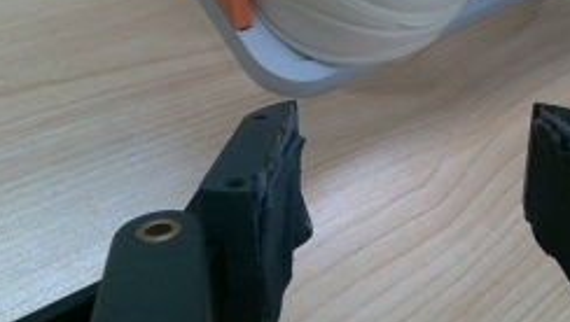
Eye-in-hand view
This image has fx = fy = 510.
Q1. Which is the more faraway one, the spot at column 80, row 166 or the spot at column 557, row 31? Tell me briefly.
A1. the spot at column 557, row 31

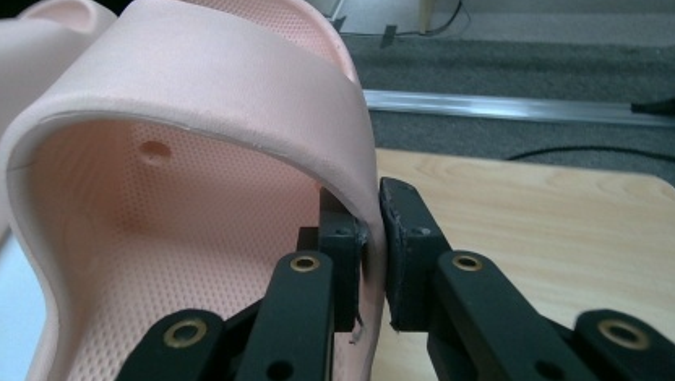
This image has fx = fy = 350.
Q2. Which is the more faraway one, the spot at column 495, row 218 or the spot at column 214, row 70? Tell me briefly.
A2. the spot at column 495, row 218

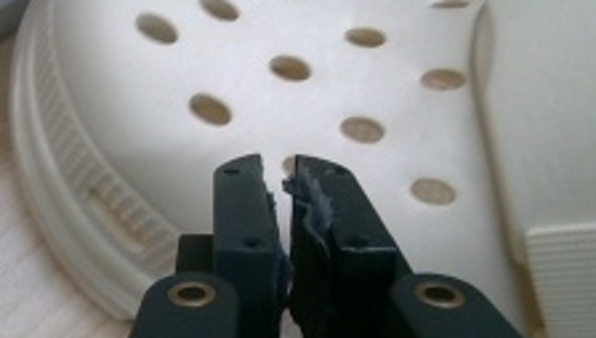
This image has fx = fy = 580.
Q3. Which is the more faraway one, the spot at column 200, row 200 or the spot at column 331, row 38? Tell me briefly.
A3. the spot at column 331, row 38

